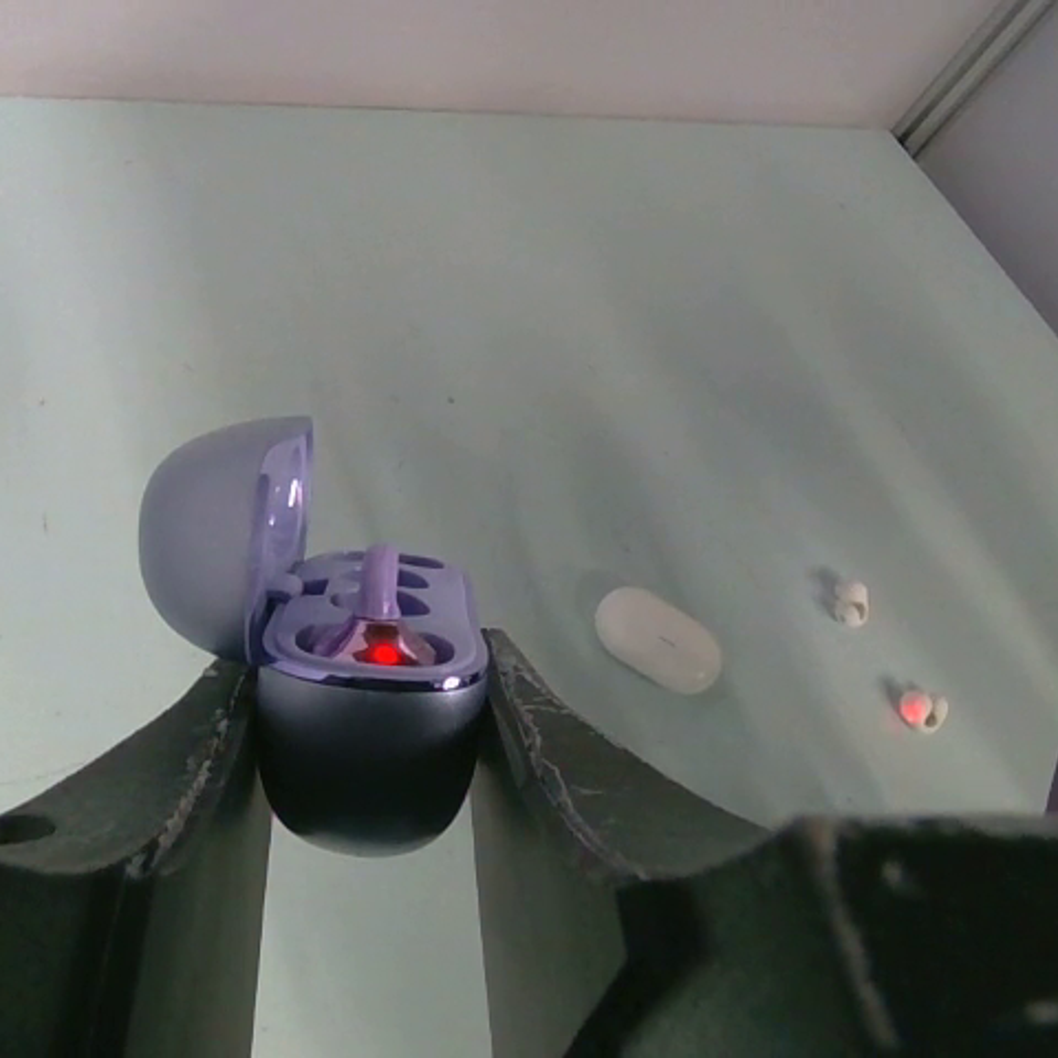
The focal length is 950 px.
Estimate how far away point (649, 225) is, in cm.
68.0
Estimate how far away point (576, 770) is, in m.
0.091
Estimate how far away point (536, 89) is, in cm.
69.7
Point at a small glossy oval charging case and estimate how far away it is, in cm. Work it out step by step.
Location: (347, 622)
Endpoints: (218, 430), (447, 827)
Size in the image = √((447 − 218)² + (827 − 430)²) = 458 px
Actual size ≈ 5.5 cm
Depth = focal length × actual size ÷ size in the image = 950 × 5.5 ÷ 458 = 11.4 cm
